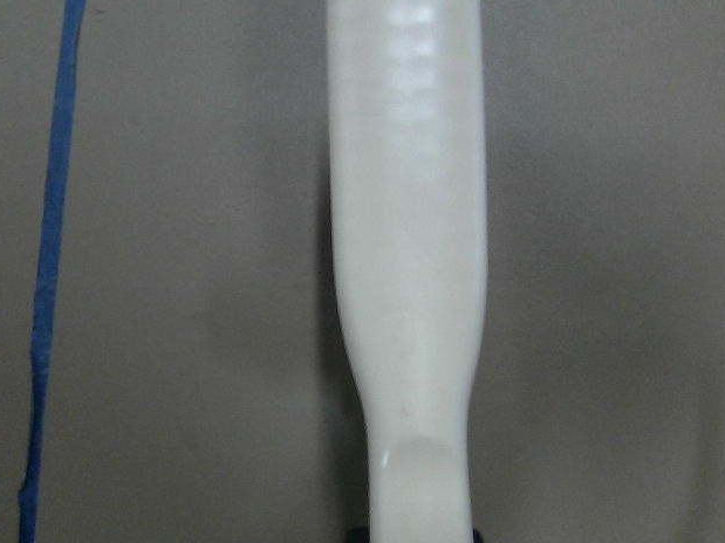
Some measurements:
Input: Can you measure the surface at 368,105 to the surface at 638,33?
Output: 170 mm
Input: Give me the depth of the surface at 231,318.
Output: 245 mm
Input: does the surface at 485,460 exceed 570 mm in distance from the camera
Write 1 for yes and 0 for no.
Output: 0
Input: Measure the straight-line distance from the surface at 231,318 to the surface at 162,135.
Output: 90 mm
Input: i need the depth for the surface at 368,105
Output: 135 mm
